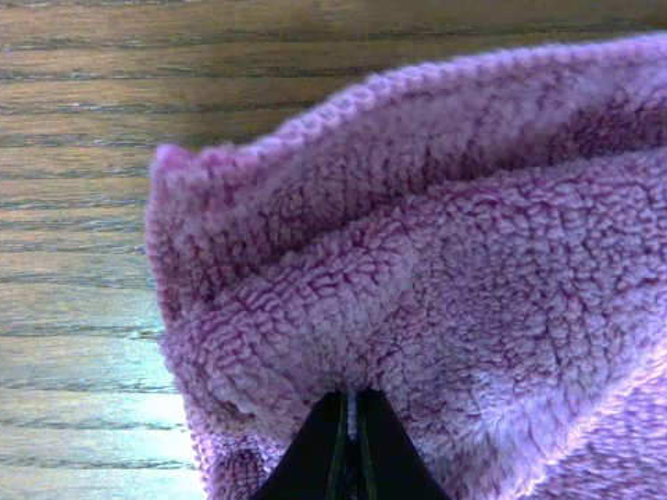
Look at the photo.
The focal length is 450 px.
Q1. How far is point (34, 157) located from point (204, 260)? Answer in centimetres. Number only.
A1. 3.9

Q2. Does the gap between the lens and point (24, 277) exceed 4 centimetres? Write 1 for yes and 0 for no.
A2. 1

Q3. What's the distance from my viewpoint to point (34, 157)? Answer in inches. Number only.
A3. 3.4

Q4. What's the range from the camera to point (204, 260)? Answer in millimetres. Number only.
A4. 82

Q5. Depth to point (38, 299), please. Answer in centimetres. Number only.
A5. 9.3

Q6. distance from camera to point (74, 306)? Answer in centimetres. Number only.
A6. 9.4

